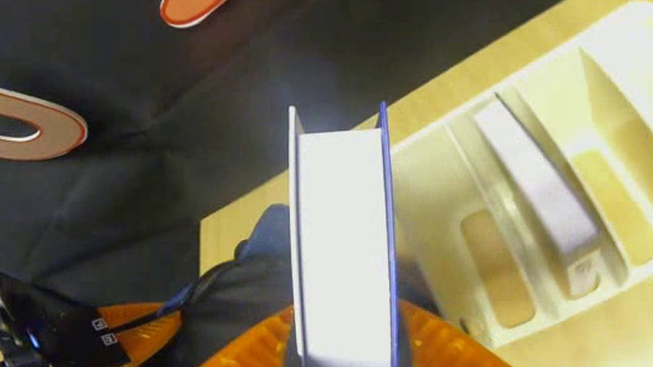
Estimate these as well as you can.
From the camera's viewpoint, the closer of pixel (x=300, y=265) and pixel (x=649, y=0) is pixel (x=300, y=265).
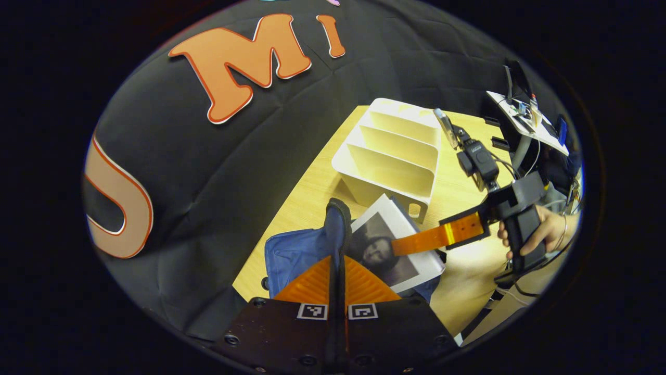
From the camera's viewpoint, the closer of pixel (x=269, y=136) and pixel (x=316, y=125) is pixel (x=269, y=136).
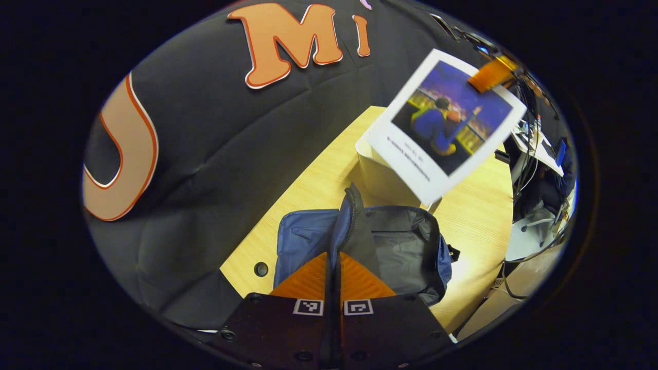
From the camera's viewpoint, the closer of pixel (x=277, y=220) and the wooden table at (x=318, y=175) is pixel (x=277, y=220).
